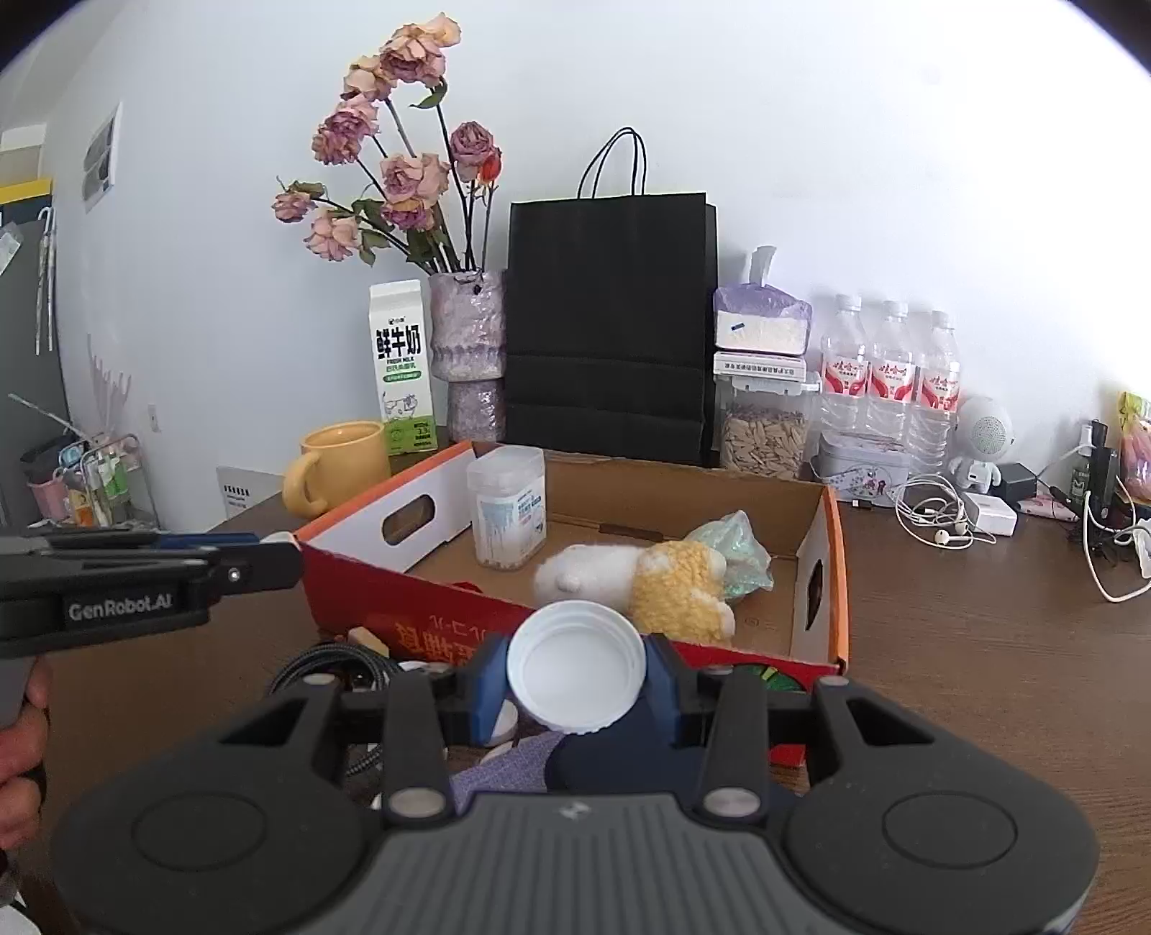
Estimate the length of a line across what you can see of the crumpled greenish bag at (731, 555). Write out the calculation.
Real size ~ 5.7 cm
Endpoints: (712, 520), (752, 592)
Size in the image = sqrt((752 - 712)**2 + (592 - 520)**2) = 82 px
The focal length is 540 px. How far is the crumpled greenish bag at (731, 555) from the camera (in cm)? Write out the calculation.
Distance = focal length * real size / size in the image = 540 * 5.7 / 82 = 37.5 cm
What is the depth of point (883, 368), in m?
0.55
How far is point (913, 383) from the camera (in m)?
0.55
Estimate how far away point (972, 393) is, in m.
0.55
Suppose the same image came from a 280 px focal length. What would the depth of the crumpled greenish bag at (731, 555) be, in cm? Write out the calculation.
Distance = focal length * real size / size in the image = 280 * 5.7 / 82 = 19.5 cm
